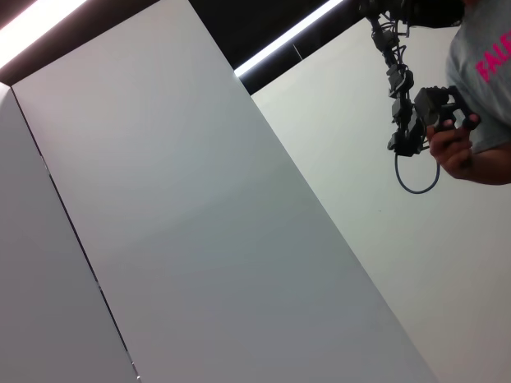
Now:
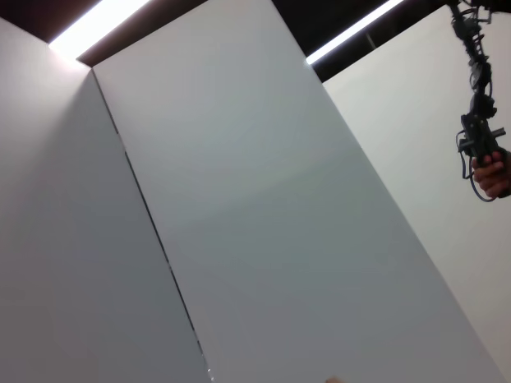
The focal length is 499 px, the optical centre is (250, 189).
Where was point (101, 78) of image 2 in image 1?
[21, 97]
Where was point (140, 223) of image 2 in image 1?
[69, 249]
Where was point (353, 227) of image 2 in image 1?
[291, 241]
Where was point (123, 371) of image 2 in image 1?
out of view
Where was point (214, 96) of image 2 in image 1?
[143, 114]
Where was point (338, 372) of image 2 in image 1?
out of view
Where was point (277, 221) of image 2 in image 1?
[215, 239]
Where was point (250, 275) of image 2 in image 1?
[190, 297]
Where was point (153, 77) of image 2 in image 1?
[78, 95]
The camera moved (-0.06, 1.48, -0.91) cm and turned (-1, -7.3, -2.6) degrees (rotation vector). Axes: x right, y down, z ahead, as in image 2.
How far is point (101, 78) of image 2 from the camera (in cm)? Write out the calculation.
Same point in image 1: (21, 97)
Lens distortion: small
Without the rotation = (21, 97) rotated by (1, 7.3, 2.6) degrees = (98, 84)
Shift in y = 84 - 78 = 6 px, too small to triangulate
Depth ≈ 105.9 cm
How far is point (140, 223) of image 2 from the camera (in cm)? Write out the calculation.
Same point in image 1: (69, 249)
Lens distortion: small
Without the rotation = (69, 249) rotated by (1, 7.3, 2.6) degrees = (136, 232)
Shift in y = 232 - 223 = 9 px, too small to triangulate
Depth ≈ 91.8 cm
